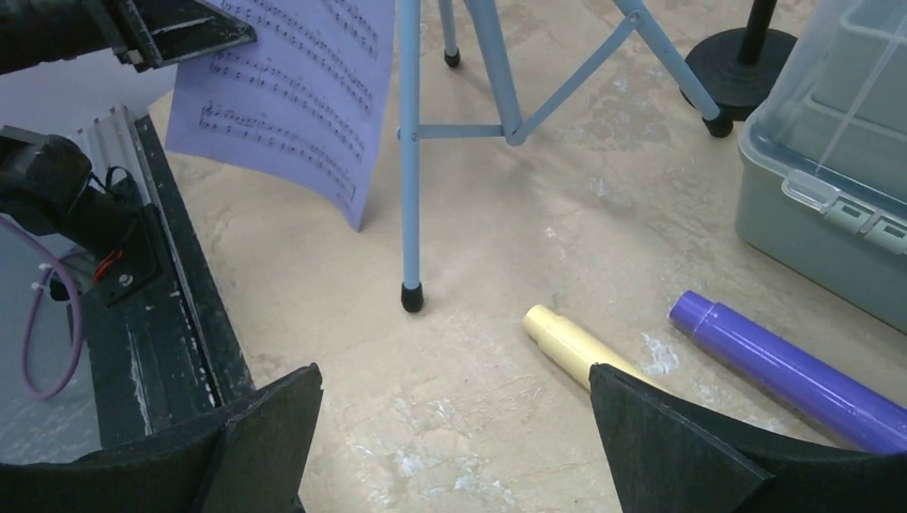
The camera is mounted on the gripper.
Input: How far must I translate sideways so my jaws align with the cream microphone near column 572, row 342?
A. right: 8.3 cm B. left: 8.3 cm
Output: A. right: 8.3 cm
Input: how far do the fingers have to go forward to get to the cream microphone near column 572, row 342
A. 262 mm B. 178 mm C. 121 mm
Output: C. 121 mm
